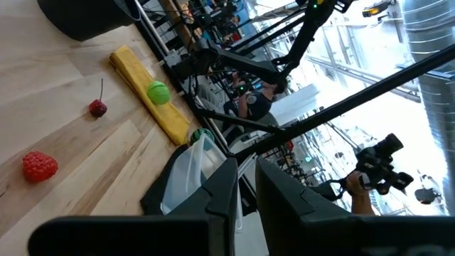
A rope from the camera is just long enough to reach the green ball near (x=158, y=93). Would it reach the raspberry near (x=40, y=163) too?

yes

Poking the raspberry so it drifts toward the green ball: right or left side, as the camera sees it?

left

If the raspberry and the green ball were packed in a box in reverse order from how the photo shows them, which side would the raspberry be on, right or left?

right

